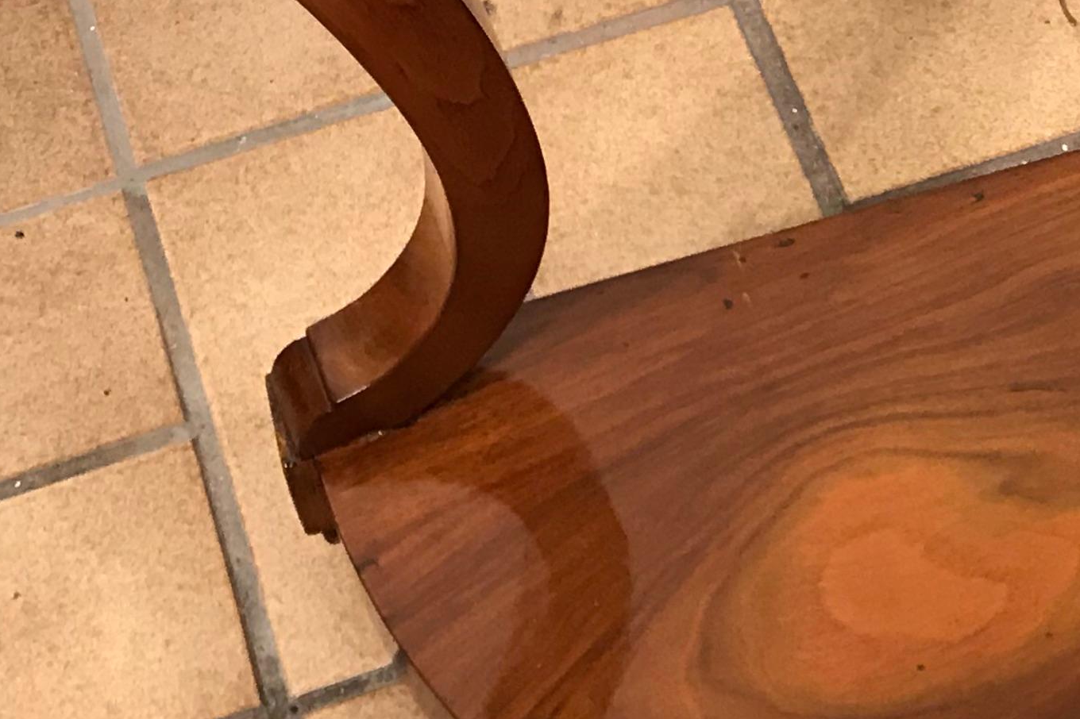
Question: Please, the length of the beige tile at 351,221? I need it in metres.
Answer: 0.23

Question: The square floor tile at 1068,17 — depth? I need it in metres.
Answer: 1.48

